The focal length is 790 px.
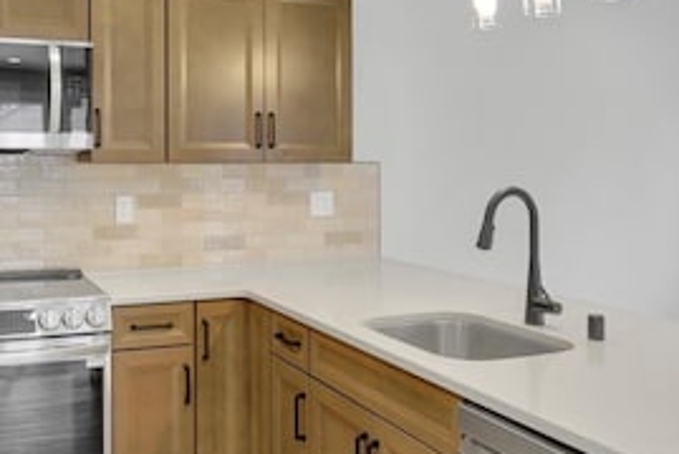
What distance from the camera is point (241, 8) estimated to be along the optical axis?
3237mm

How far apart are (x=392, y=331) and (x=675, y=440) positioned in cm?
114

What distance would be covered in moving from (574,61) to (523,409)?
3231 millimetres

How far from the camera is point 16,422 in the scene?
268 centimetres

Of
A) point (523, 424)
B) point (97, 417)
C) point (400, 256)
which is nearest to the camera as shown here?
point (523, 424)

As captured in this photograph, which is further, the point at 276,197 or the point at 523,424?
the point at 276,197

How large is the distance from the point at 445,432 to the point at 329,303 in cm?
86

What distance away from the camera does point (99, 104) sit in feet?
9.79

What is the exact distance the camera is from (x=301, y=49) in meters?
3.40

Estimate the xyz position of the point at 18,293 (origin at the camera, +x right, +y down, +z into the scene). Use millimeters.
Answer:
(-1143, 236, 2745)

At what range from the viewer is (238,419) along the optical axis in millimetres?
3110

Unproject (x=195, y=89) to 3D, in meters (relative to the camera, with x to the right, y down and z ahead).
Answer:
(-0.60, -0.57, 3.18)

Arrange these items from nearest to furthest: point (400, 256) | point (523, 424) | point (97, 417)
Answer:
point (523, 424) → point (97, 417) → point (400, 256)

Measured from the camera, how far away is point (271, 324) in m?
2.91

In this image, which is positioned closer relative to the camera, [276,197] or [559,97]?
[276,197]

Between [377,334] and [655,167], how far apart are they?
10.2 feet

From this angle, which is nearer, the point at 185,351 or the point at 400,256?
the point at 185,351

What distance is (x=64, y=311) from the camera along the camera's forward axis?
2.69 m

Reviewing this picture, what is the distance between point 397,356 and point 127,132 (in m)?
1.56

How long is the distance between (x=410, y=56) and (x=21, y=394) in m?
2.42

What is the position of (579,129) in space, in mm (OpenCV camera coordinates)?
(1300, -554, 4547)

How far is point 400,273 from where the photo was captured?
344 cm

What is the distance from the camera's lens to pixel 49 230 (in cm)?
320
